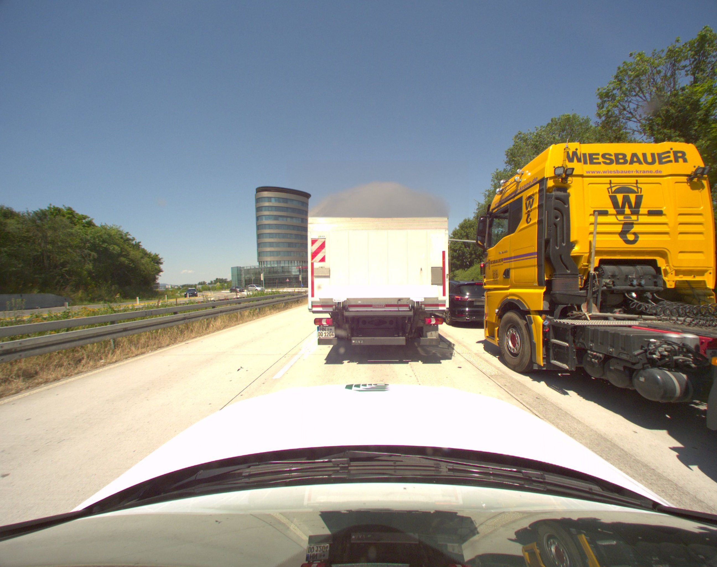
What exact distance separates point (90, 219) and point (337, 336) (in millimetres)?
38764

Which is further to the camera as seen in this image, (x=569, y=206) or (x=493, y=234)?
(x=493, y=234)

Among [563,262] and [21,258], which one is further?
[21,258]

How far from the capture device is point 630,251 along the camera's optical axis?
4000 mm

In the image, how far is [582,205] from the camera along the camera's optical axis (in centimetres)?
400

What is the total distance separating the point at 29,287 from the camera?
20.9 metres

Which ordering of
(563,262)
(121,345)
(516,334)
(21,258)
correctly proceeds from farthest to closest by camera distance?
1. (21,258)
2. (121,345)
3. (516,334)
4. (563,262)

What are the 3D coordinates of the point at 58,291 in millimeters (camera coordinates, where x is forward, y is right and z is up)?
(23256, -26455, -781)

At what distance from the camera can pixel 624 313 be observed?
3765 millimetres

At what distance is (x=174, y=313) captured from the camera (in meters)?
9.22

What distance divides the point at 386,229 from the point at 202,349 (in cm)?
527

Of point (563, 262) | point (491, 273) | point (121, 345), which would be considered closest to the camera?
point (563, 262)

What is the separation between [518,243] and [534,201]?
702mm

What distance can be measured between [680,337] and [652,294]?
219 centimetres

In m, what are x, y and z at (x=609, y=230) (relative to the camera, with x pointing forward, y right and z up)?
(3.96, 3.63, 0.75)

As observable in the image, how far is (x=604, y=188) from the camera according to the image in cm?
404

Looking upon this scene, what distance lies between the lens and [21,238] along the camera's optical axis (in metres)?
21.1

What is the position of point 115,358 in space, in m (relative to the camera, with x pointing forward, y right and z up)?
(5.57, -5.16, -1.57)

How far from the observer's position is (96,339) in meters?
5.59

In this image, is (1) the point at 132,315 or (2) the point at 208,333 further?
(2) the point at 208,333

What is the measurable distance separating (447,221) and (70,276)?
36305mm

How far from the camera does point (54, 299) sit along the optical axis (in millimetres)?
21710

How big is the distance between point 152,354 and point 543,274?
800cm
